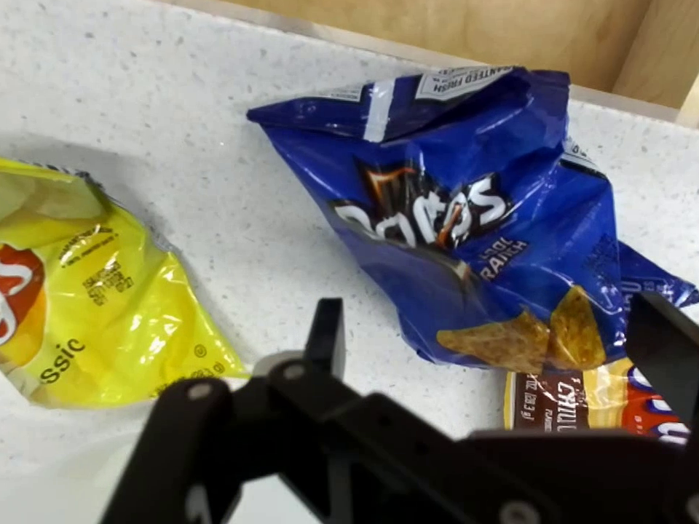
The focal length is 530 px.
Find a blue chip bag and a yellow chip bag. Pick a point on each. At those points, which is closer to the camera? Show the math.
Blue chip bag: pixel (461, 195), depth ≈ 18.5 cm
Yellow chip bag: pixel (44, 264), depth ≈ 20.9 cm
Compare the depths: 18.5 < 20.9
Closer to the camera: blue chip bag
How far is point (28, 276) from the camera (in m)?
0.207
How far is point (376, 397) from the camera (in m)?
0.099
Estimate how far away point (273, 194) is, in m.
0.235
